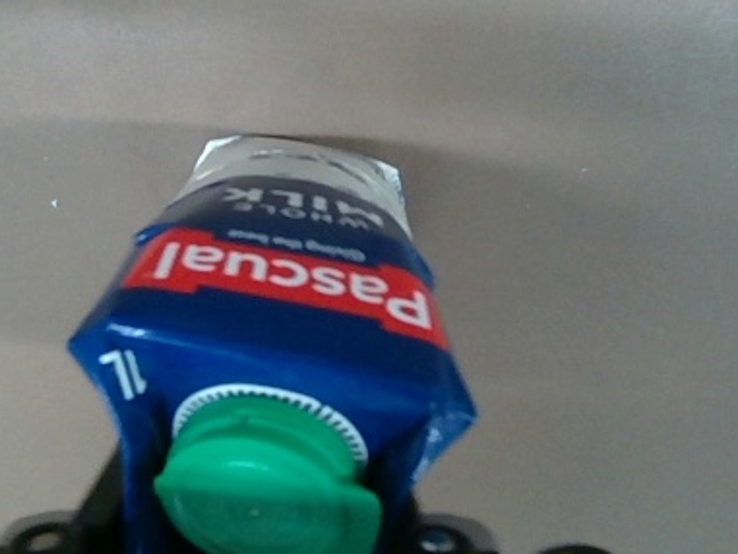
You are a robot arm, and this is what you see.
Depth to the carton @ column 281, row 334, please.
roughly 11.8 centimetres

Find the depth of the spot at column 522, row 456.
roughly 34.6 centimetres

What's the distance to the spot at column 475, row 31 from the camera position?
roughly 27.8 centimetres

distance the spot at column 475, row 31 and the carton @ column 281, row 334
roughly 19.7 centimetres

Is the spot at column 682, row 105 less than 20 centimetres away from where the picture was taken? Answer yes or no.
no

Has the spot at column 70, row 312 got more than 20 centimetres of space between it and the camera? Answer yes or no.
yes

